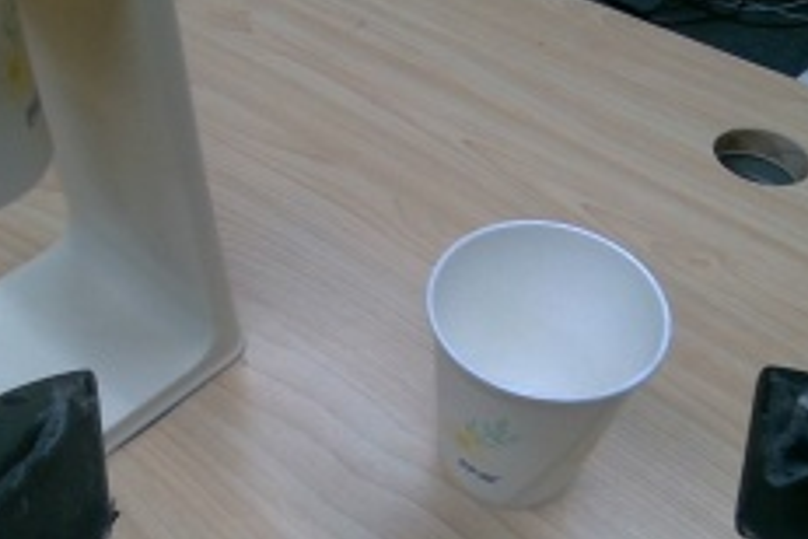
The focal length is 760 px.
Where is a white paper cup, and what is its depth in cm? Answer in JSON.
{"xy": [550, 309], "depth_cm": 25.5}
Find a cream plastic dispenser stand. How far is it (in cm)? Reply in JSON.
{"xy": [117, 306], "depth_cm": 31.9}
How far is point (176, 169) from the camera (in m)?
0.238
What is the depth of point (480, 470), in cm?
25.4
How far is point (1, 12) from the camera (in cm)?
19.4
